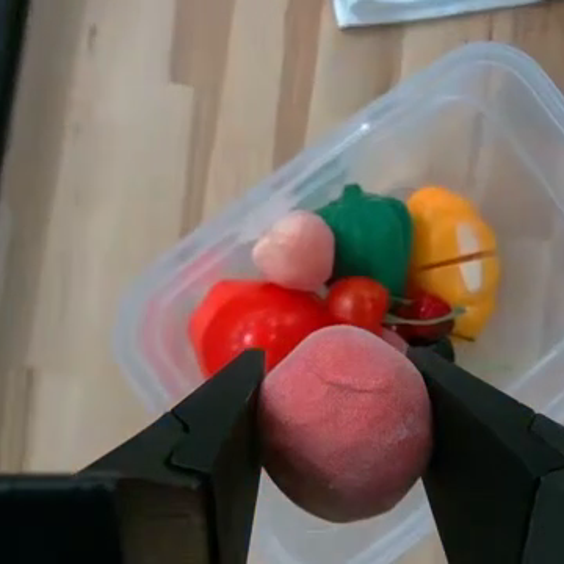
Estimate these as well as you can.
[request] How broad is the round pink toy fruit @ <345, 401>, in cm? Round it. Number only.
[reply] 3
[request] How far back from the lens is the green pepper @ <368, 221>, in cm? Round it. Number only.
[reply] 21
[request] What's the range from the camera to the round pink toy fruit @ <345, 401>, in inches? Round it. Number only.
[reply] 3
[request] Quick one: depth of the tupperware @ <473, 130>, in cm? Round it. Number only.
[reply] 26
